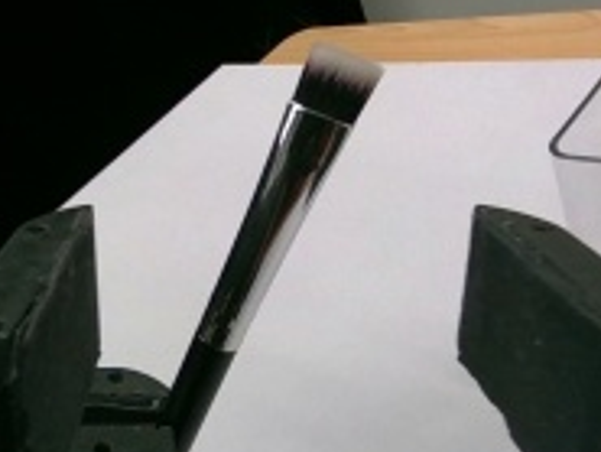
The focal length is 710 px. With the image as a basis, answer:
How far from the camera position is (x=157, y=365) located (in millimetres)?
345

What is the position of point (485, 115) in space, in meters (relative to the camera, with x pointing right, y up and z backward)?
(0.103, 0.063, -0.414)

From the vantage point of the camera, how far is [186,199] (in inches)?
18.19

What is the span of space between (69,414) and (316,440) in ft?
0.681

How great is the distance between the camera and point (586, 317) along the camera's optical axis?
7.9 cm

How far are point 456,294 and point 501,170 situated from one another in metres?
0.087

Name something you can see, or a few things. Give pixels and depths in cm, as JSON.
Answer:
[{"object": "makeup brush", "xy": [271, 229], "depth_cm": 10.3}]

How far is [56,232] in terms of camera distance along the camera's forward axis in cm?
9.1

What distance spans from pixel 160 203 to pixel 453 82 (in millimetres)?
204

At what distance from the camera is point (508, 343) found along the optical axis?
0.094 meters

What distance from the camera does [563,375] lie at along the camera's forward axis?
0.083m

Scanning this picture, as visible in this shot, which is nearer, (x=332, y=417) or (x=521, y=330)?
(x=521, y=330)

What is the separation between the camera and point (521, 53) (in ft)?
1.594

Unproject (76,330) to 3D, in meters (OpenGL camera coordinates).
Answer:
(-0.029, -0.013, -0.088)

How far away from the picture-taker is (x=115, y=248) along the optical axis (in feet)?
1.472

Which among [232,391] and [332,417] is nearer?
[332,417]

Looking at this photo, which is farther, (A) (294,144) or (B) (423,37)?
(B) (423,37)
